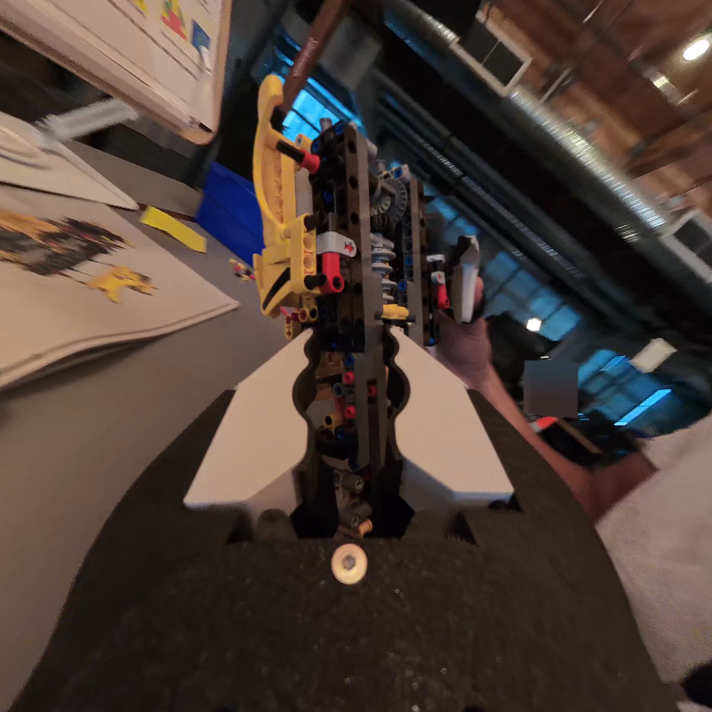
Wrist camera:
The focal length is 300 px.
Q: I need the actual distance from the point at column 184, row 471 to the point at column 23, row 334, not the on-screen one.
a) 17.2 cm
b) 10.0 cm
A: a
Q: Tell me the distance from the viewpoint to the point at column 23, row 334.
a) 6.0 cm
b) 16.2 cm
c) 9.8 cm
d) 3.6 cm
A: b
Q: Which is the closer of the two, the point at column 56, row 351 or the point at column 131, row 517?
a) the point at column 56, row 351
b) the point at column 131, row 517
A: b
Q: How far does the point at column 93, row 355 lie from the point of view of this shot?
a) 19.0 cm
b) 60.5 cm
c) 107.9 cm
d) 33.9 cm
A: a
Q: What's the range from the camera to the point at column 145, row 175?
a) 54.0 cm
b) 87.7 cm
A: a
